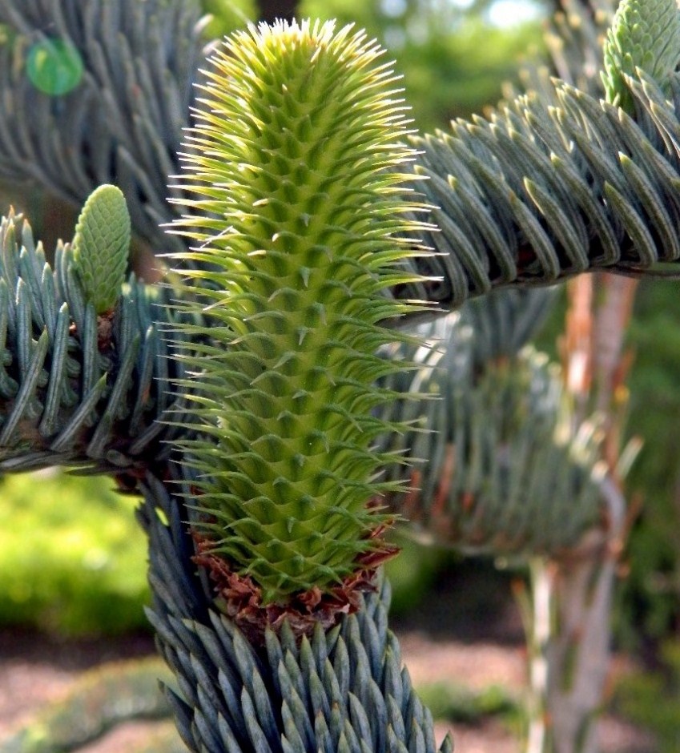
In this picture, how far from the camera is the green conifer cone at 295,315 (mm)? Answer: 222
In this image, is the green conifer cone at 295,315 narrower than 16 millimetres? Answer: no
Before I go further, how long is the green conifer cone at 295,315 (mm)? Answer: 90
